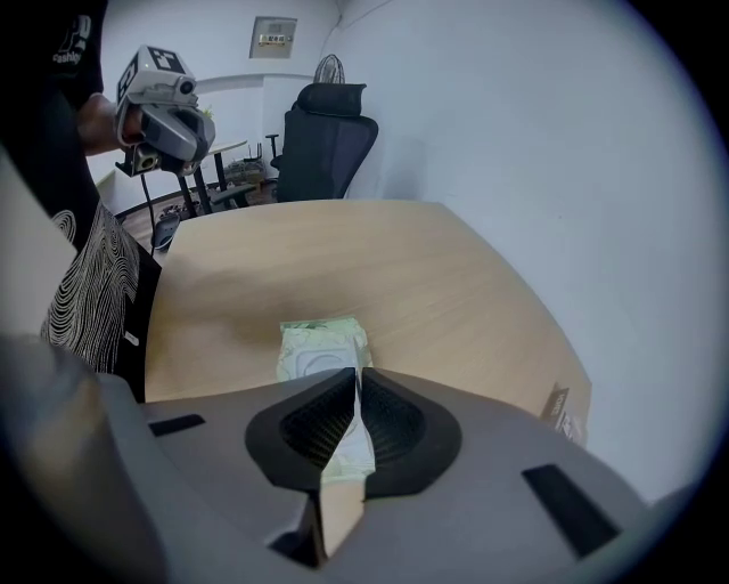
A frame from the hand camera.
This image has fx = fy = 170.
the depth at the pack at <317, 343>, in inches?
It's about 7.0 inches away.
Which is the far one, the point at <370, 241> or the point at <259, 322>?
The point at <370, 241> is the farther one.
which is deeper the point at <211, 270> or the point at <382, 156>
My answer is the point at <382, 156>.
Say the depth of the point at <296, 209>. [inches]
Close to 17.4 inches.
